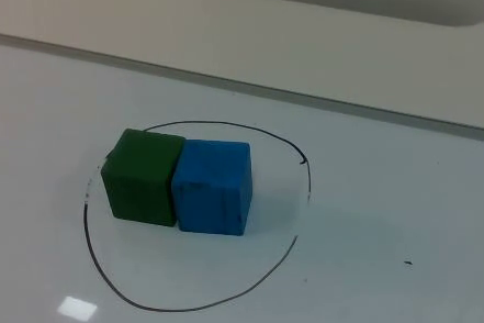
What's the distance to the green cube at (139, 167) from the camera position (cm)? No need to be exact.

47 centimetres

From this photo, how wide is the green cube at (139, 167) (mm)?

51 millimetres

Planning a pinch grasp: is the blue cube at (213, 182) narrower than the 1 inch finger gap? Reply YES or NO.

NO

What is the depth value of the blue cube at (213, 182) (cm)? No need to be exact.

46 centimetres

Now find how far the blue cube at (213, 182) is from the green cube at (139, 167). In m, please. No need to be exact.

0.06 metres

